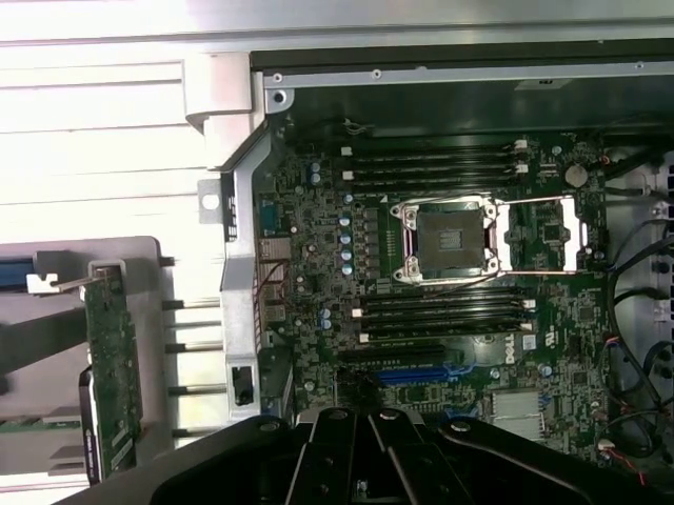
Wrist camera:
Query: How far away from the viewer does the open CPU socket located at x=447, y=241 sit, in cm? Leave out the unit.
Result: 36.0
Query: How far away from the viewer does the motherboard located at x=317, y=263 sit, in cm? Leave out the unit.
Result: 35.9
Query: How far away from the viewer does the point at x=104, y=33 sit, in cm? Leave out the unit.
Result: 36.6
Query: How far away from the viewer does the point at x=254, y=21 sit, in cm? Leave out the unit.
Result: 36.7
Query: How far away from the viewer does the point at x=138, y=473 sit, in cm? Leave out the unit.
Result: 8.0
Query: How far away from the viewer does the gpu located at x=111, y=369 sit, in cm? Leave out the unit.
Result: 31.1
